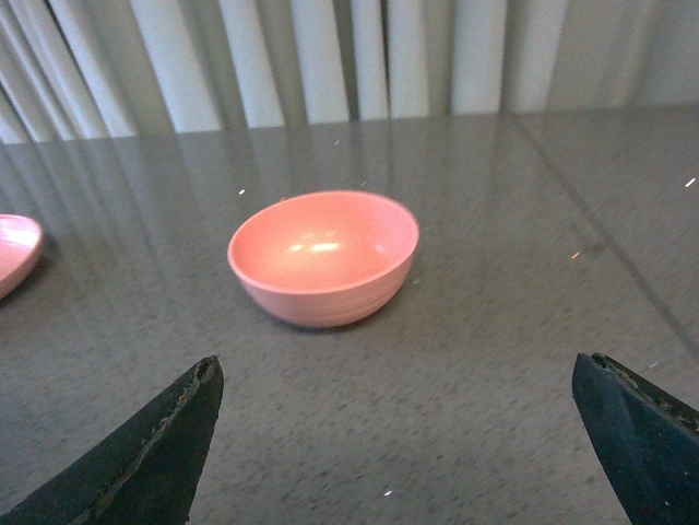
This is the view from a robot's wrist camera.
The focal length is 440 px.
**Question:** What distance along the pointing axis separates the jaws from the bowl at (324,257)? Answer in inches. Just the number.
**Answer:** 10.1

**Question:** Check whether the bowl at (324,257) lies right of the TCP.
**Answer:** No

